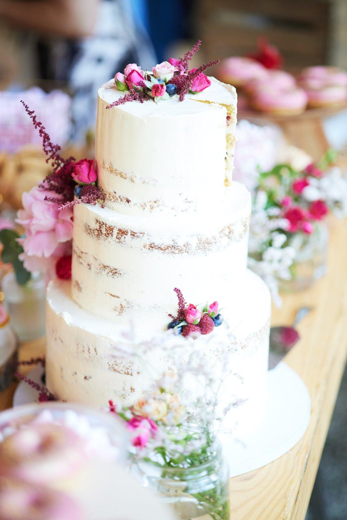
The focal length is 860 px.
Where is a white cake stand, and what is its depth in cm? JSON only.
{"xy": [267, 431], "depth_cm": 92.2}
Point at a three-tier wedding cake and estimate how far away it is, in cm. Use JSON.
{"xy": [157, 246], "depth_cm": 83.4}
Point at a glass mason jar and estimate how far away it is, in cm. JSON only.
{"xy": [307, 259], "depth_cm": 127.9}
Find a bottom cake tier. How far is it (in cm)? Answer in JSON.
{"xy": [133, 375], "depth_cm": 85.5}
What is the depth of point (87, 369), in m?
0.88
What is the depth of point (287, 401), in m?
0.97
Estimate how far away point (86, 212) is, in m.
0.86
